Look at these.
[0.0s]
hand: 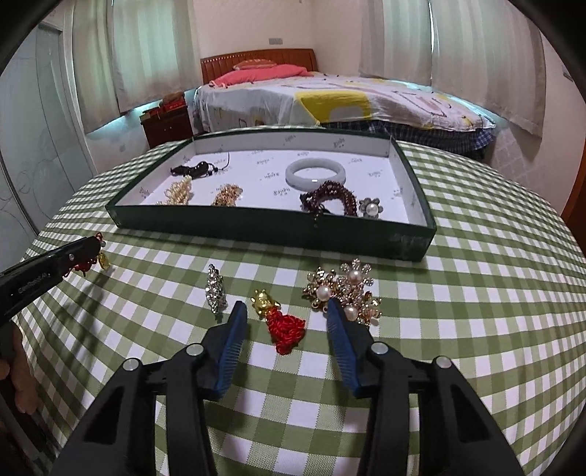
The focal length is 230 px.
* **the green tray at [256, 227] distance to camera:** 16 cm
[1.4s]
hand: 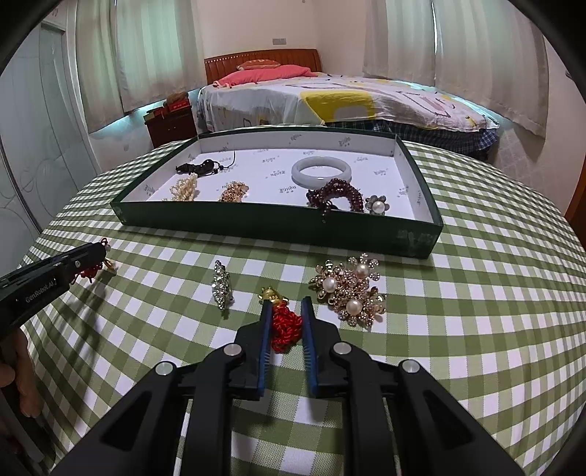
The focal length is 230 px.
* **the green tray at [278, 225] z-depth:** 16 cm
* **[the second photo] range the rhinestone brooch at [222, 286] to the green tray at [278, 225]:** 6 cm
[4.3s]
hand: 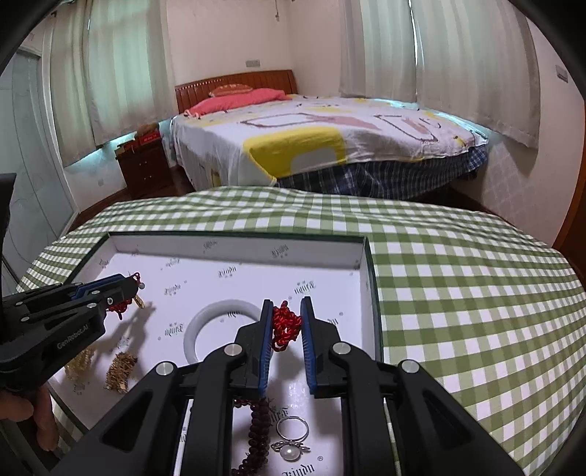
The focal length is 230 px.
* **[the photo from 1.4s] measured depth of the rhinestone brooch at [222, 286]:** 14 cm
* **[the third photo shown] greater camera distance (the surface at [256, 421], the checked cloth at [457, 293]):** the checked cloth at [457, 293]
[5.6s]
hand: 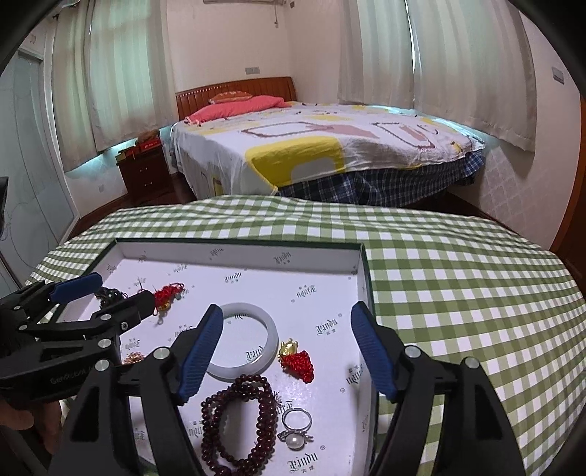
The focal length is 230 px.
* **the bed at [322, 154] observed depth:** 43 cm
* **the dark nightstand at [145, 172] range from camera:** 162 cm
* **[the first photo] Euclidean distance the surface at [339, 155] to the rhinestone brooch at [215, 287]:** 25 cm
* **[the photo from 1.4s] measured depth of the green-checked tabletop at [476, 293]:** 12 cm
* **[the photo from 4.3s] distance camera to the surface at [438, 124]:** 77 cm
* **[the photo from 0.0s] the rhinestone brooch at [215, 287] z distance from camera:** 14 cm
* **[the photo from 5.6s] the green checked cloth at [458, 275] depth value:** 19 cm
